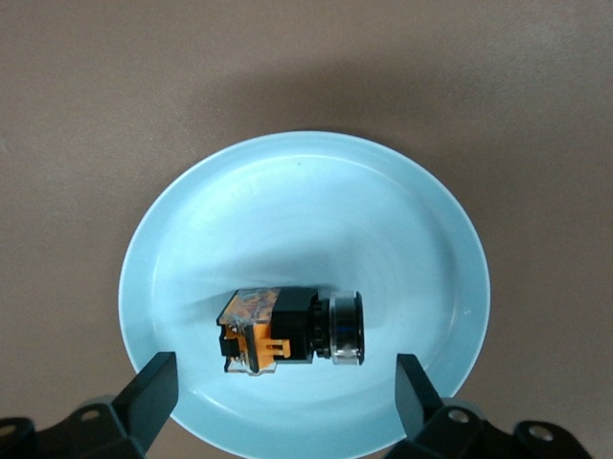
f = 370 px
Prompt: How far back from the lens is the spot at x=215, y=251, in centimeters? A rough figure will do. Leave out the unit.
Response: 19

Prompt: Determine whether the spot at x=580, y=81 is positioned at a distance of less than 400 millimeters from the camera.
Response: yep

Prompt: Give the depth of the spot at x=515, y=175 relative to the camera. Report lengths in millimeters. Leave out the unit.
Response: 190

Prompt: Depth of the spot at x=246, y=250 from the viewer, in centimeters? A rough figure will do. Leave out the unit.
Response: 19

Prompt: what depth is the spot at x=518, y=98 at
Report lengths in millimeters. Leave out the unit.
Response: 180

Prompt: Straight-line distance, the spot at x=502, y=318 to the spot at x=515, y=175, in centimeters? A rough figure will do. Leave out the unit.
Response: 8

